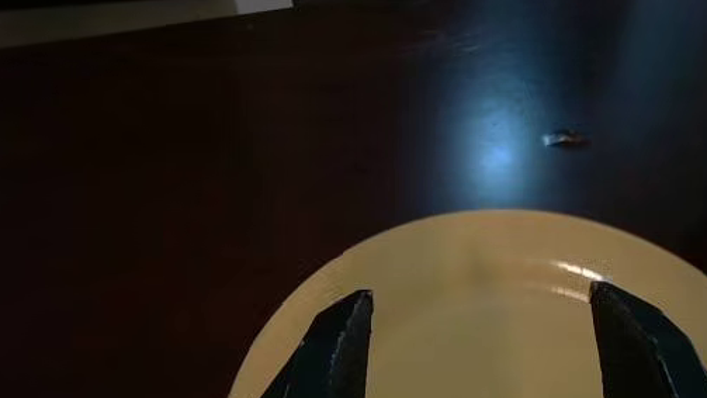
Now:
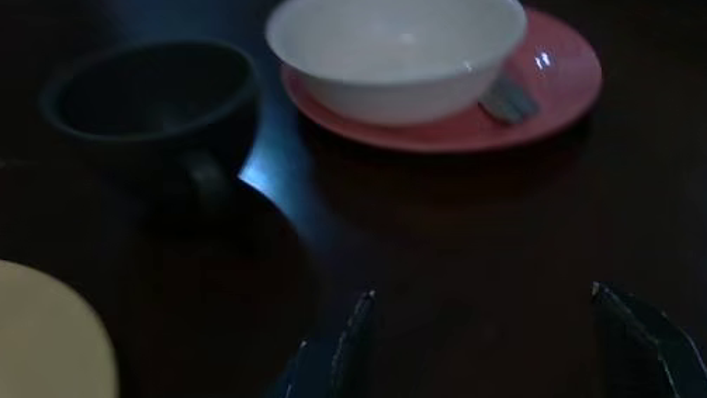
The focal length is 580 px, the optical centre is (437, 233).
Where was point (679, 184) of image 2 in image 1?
out of view
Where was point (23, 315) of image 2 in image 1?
hidden
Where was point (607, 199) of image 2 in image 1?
out of view
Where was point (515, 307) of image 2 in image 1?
out of view
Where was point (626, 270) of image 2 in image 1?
out of view
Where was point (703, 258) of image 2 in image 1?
out of view
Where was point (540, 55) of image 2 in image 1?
out of view
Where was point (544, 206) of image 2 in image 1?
out of view
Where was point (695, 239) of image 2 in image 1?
out of view
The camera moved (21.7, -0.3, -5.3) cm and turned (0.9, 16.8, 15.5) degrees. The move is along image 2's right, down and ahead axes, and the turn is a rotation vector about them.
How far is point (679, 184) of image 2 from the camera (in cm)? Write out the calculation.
In image 1: out of view, so can't triangulate
Depth by eye ≈ 35.4 cm
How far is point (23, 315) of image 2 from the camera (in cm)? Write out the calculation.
In image 1: hidden, so can't triangulate
Depth by eye ≈ 25.3 cm
